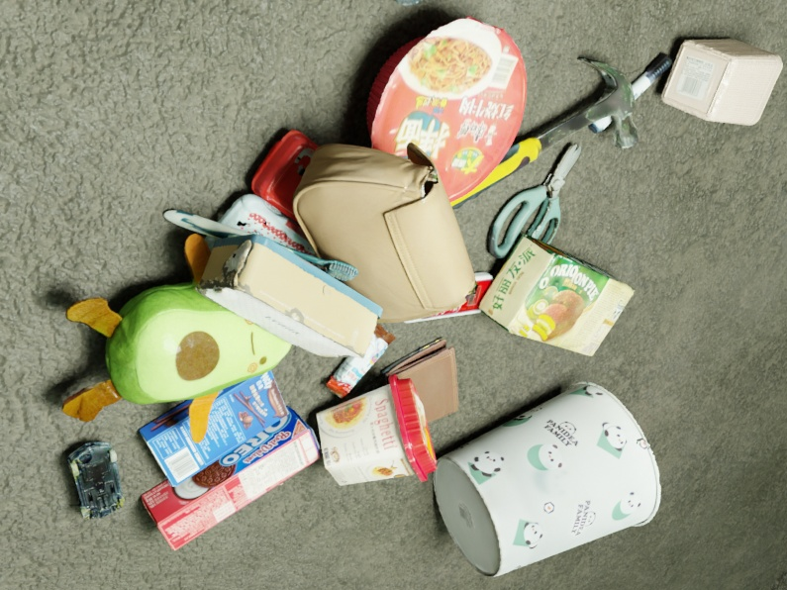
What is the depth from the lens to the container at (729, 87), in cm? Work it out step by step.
Edges: (673, 62), (769, 98)
Actual span across the line of sight ≈ 12.7 cm
Span in pixels = sqrt((769 - 673)^2 + (98 - 62)^2) = 103 px
Focal length ≈ 910 px
Distance = focal length * actual span / span in pixels = 910 * 12.7 / 103 = 112.2 cm
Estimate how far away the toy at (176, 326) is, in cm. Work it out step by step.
Edges: (63, 411), (290, 344)
Actual span across the line of sight ≈ 23.4 cm
Span in pixels = sqrt((290 - 63)^2 + (411 - 344)^2) = 237 px
Distance = focal length * actual span / span in pixels = 910 * 23.4 / 237 = 89.8 cm
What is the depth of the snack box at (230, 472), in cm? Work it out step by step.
Edges: (156, 525), (312, 429)
Actual span across the line of sight ≈ 21.5 cm
Span in pixels = sqrt((312 - 156)^2 + (525 - 429)^2) = 183 px
Distance = focal length * actual span / span in pixels = 910 * 21.5 / 183 = 106.9 cm
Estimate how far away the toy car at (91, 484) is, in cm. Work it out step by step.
Edges: (86, 441), (106, 515)
Actual span across the line of sight ≈ 8.1 cm
Span in pixels = sqrt((106 - 86)^2 + (515 - 441)^2) = 77 px
Distance = focal length * actual span / span in pixels = 910 * 8.1 / 77 = 95.7 cm
